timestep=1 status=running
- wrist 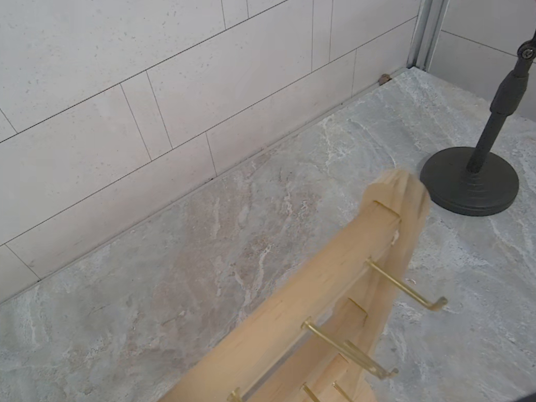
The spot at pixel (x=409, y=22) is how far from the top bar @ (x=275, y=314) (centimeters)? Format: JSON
{"answer_cm": 67.3}
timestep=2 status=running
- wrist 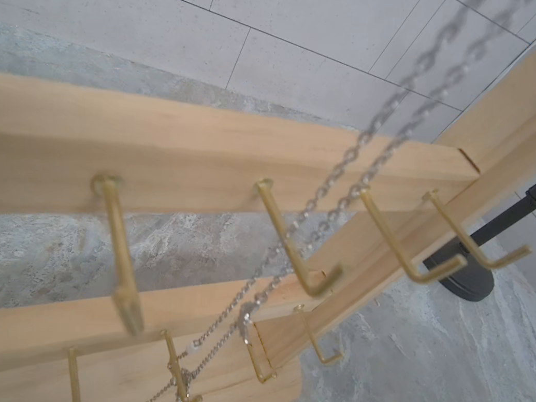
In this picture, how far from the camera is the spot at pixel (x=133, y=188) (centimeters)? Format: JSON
{"answer_cm": 7.2}
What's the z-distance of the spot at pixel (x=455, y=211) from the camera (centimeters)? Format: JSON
{"answer_cm": 14.6}
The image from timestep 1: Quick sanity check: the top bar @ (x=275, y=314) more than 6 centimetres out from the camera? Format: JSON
{"answer": true}
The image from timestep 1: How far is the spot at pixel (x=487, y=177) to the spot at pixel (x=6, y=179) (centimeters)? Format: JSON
{"answer_cm": 62.6}
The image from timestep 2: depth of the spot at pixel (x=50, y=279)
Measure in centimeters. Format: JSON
{"answer_cm": 20.8}
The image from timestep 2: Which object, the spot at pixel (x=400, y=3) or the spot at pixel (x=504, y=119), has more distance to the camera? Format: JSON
{"answer": "spot at pixel (x=400, y=3)"}
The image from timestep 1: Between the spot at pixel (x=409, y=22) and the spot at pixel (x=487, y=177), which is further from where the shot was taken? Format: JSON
{"answer": "spot at pixel (x=409, y=22)"}
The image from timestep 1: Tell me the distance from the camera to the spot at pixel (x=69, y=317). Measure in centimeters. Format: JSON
{"answer_cm": 42.4}
